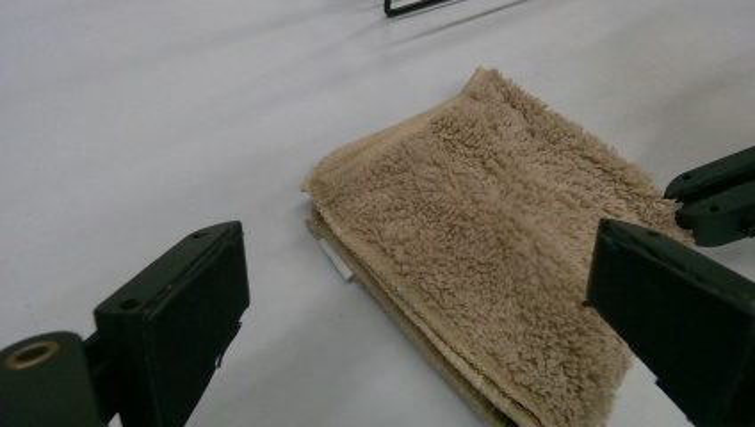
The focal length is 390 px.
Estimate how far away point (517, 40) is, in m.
0.25
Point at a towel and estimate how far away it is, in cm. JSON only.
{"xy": [462, 200], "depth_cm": 15.6}
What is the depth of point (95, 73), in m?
0.19
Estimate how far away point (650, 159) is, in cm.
19.9
